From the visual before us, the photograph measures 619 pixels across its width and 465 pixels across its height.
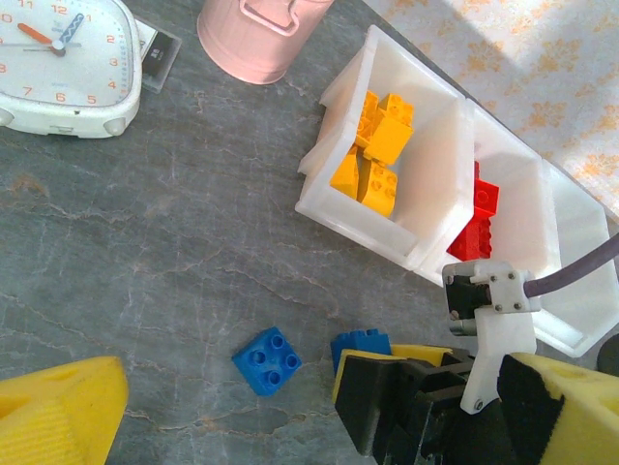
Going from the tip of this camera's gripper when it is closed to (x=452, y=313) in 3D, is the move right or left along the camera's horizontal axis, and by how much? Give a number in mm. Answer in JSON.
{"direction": "right", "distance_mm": 76}

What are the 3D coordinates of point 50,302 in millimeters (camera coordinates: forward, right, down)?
(213, -144, 39)

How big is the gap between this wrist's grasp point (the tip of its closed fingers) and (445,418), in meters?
0.131

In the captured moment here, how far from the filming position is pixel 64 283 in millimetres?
220

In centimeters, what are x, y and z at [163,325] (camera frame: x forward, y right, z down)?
(23.9, -8.9, 5.8)

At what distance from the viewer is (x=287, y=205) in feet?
1.047

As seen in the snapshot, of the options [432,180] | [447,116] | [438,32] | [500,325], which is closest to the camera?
[500,325]

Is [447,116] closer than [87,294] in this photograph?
No

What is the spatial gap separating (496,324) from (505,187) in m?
0.289

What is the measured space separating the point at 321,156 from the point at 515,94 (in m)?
0.434

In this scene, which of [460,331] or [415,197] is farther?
[415,197]

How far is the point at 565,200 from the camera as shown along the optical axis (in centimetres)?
44.7

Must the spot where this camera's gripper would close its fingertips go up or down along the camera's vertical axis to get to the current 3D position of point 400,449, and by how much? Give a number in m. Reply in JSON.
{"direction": "down", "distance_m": 0.075}

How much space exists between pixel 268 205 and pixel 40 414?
24.8 cm

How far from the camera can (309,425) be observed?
26.4 cm

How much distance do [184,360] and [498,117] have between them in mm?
596

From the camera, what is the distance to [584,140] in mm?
599

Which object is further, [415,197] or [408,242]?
[415,197]

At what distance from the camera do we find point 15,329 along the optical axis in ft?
0.661

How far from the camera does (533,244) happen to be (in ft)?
1.202

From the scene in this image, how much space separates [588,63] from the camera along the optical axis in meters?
0.509

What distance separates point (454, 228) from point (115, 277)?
0.254 meters

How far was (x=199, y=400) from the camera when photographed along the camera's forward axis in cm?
23.5

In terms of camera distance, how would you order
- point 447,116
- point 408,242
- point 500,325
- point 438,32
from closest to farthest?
point 500,325 < point 408,242 < point 447,116 < point 438,32

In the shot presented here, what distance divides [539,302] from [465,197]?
151mm

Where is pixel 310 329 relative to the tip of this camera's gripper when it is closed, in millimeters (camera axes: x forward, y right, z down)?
(197, 4, 39)

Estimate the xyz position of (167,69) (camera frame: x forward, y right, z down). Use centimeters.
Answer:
(29.5, -10.7, -12.8)
